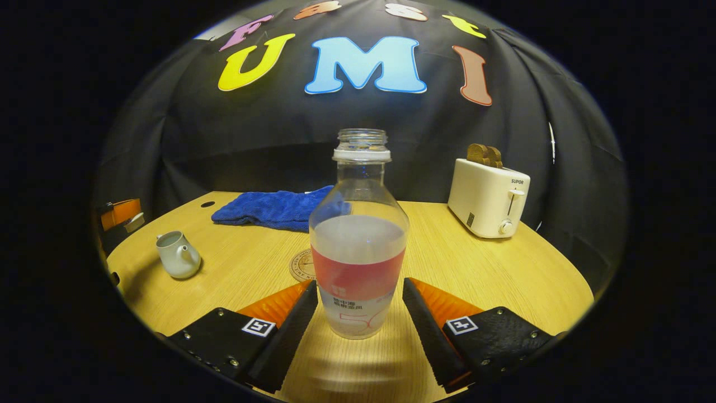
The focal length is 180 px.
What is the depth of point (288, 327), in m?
0.073
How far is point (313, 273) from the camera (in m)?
0.225
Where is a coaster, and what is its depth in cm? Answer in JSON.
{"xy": [302, 262], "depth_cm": 24.5}
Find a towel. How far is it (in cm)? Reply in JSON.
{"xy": [277, 210], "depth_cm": 37.4}
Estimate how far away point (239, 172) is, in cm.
55.3
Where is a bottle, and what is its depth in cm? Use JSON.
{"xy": [359, 224], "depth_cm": 8.2}
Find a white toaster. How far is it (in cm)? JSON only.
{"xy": [488, 191], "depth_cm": 26.8}
